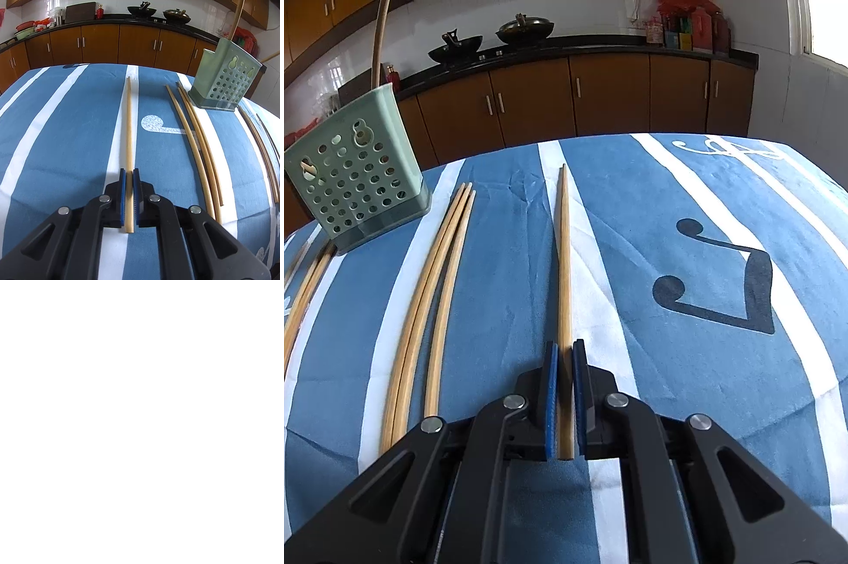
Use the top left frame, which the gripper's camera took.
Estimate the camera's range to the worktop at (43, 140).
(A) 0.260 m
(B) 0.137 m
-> B
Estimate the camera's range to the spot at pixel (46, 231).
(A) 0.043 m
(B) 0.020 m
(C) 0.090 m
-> A
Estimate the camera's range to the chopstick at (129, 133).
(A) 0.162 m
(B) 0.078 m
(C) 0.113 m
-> A
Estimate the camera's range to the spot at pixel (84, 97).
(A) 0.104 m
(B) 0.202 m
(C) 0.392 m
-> B
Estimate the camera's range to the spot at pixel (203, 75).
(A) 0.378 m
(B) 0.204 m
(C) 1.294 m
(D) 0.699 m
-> B
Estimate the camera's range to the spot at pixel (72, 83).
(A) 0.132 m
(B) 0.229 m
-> B
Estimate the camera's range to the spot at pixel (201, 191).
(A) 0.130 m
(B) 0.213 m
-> A
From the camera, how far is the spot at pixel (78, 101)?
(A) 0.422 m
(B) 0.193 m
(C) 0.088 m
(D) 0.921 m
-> B
